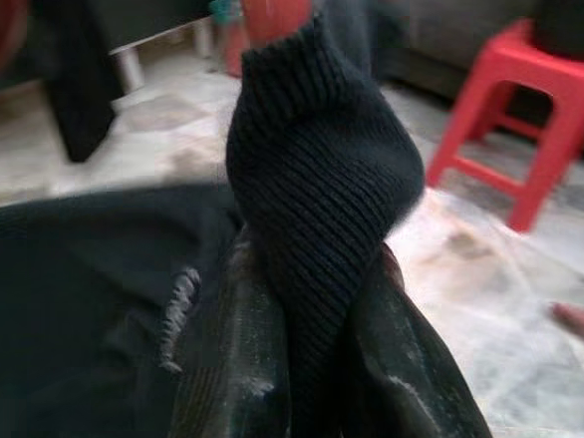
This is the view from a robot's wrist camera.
Along the viewing direction, how far away is the surface at (x=566, y=83)? Answer: 36.3 in
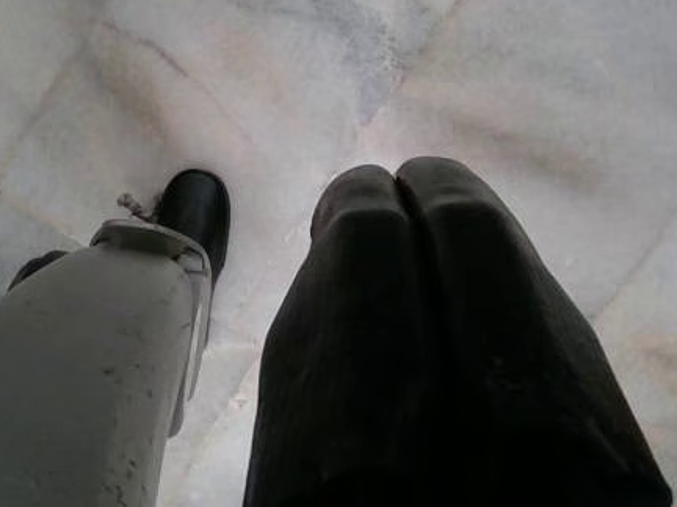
Along the viewing direction, how far away is the surface at (x=108, y=93)? Answer: 22.7 in
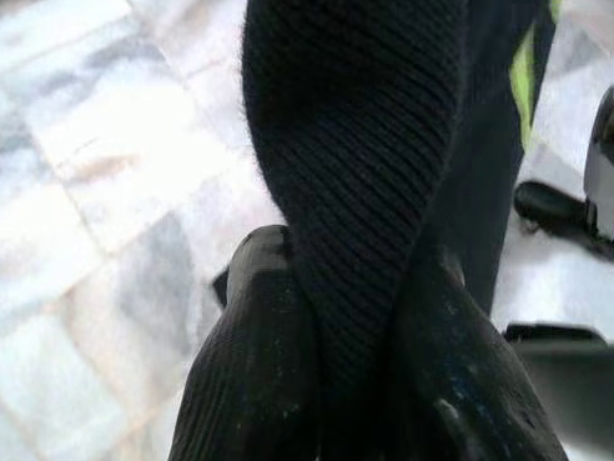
Along the viewing direction, how far away is the surface at (x=144, y=424)? Answer: 30.0 in
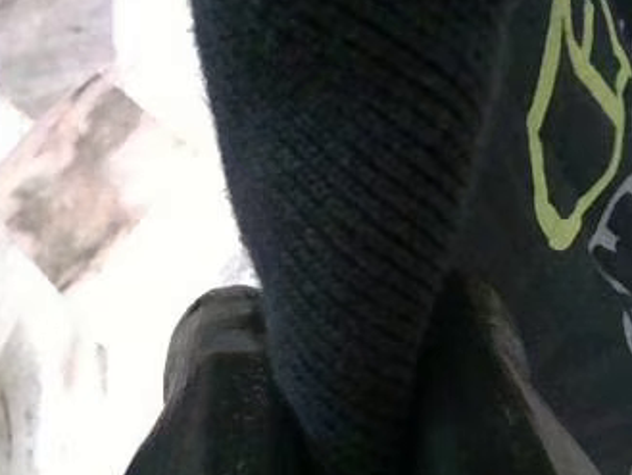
Along the viewing direction, how far away is the surface at (x=4, y=162)? Answer: 50.9 in
